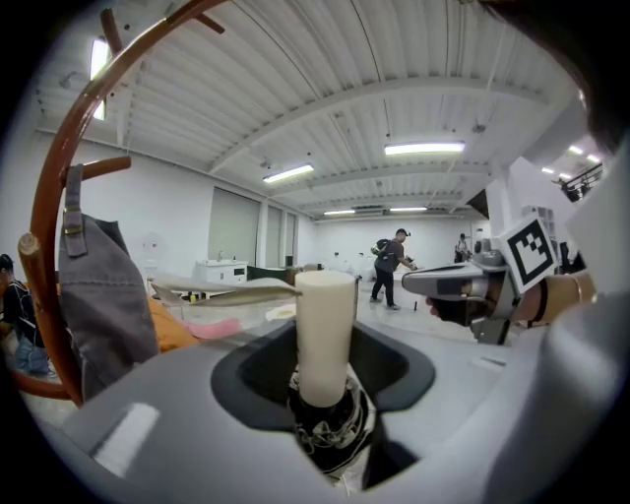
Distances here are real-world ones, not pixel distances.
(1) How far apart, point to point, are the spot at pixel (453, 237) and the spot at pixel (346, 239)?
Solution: 3.99 m
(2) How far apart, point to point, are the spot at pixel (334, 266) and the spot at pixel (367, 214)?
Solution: 2.38 m
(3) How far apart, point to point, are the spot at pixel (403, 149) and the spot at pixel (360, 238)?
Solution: 3.94 m
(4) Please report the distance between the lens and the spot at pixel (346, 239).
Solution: 5.69 m
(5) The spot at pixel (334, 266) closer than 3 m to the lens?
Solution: nope
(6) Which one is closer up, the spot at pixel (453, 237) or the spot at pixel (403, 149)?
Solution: the spot at pixel (403, 149)
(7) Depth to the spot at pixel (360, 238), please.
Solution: 5.46 m
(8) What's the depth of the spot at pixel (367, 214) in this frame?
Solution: 5.18 m
